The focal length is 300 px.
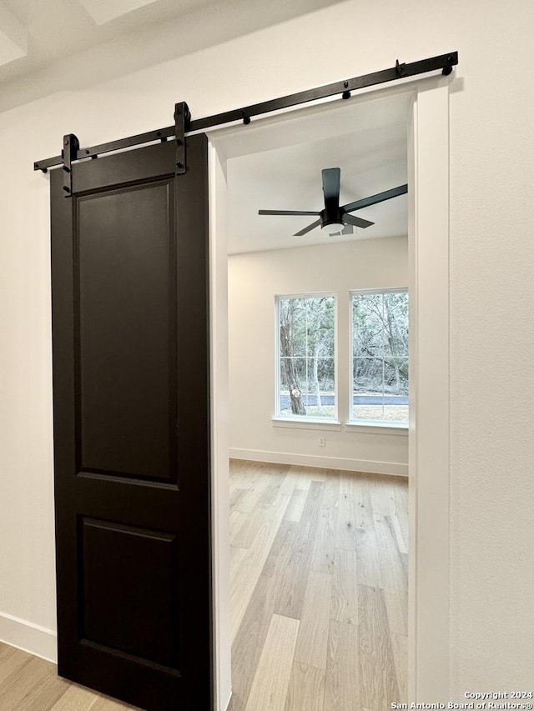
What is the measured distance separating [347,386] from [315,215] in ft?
7.23

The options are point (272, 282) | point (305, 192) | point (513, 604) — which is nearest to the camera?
point (513, 604)

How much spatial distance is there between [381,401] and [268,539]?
234cm

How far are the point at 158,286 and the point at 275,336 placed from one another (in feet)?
10.3

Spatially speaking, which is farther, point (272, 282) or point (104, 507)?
point (272, 282)

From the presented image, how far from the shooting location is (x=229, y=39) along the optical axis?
3.84 ft

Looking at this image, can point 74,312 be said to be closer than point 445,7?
No

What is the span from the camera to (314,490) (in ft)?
11.1

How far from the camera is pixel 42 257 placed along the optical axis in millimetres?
1455

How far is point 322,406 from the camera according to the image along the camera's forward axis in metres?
4.24

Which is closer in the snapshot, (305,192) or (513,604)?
(513,604)

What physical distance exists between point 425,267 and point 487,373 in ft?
1.28

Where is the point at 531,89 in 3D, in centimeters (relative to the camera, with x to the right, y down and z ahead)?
(80, -80, 92)

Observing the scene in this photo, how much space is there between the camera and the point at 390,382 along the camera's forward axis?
156 inches

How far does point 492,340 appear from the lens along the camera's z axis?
96 centimetres

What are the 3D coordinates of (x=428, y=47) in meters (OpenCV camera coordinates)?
(0.52, -0.99, 0.98)

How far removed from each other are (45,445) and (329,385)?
3353 mm

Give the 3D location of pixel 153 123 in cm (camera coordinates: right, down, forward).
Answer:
(-47, -97, 127)

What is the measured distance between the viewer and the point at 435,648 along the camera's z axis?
0.97m

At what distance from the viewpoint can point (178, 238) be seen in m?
1.20

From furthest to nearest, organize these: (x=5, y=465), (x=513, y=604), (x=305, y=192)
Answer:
(x=305, y=192) → (x=5, y=465) → (x=513, y=604)

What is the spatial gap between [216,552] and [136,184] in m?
1.51

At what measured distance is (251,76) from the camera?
45.3 inches
